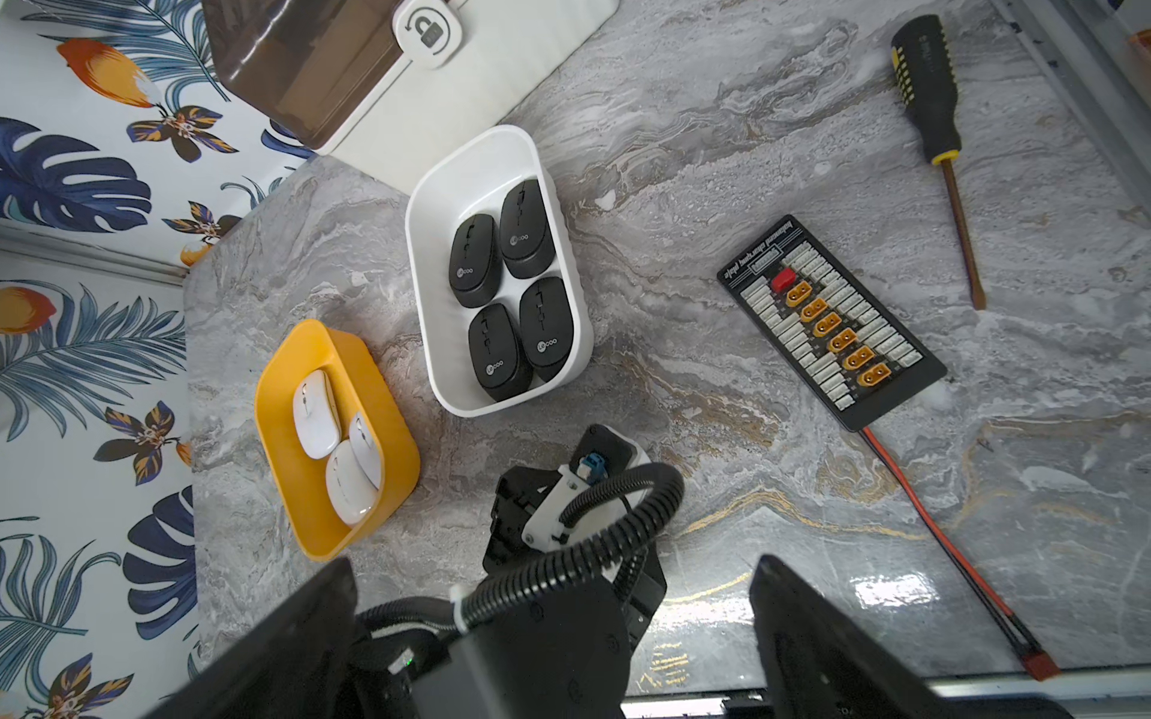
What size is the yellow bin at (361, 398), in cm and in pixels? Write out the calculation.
True size: about 26.0 cm
Edges: (285, 339), (374, 530)
Size in pixels = sqrt((374 - 285)^2 + (530 - 339)^2) = 211 px
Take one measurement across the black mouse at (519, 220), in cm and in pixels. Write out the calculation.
True size: about 9.2 cm
Edges: (512, 189), (534, 276)
Size in pixels = sqrt((534 - 512)^2 + (276 - 189)^2) = 90 px
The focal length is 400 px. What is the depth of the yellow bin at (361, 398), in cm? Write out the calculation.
Distance = focal length * true size / size in pixels = 400 * 26.0 / 211 = 49.3 cm
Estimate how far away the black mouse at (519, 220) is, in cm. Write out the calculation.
Distance = focal length * true size / size in pixels = 400 * 9.2 / 90 = 40.9 cm
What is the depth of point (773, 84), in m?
0.35
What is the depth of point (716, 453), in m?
0.33
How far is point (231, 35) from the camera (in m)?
0.31
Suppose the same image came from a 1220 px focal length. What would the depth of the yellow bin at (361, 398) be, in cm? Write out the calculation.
Distance = focal length * true size / size in pixels = 1220 * 26.0 / 211 = 150.3 cm
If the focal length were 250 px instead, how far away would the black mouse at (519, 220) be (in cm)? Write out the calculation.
Distance = focal length * true size / size in pixels = 250 * 9.2 / 90 = 25.6 cm
